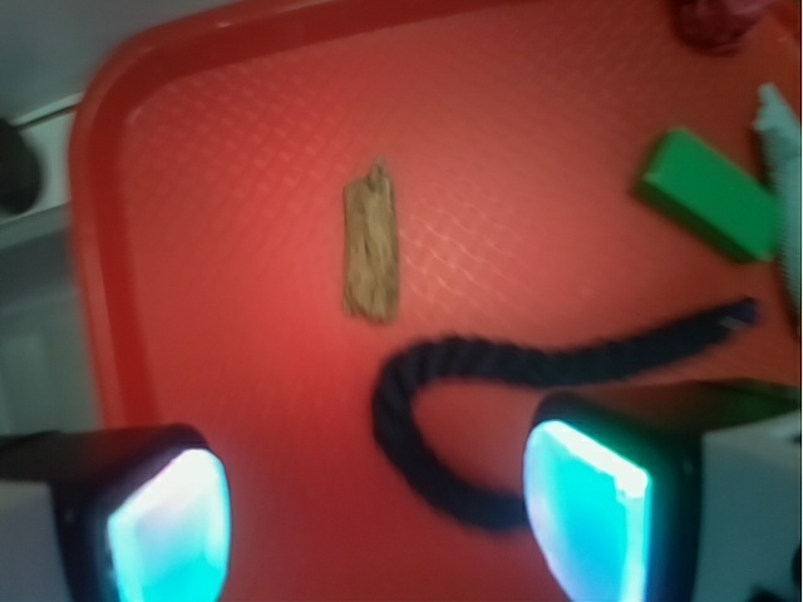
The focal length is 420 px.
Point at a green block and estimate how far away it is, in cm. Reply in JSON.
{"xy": [690, 182], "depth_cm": 15.7}
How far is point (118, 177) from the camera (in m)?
0.177
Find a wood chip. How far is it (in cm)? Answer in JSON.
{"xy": [372, 238], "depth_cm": 15.9}
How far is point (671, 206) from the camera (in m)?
0.161
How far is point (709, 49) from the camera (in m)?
0.174
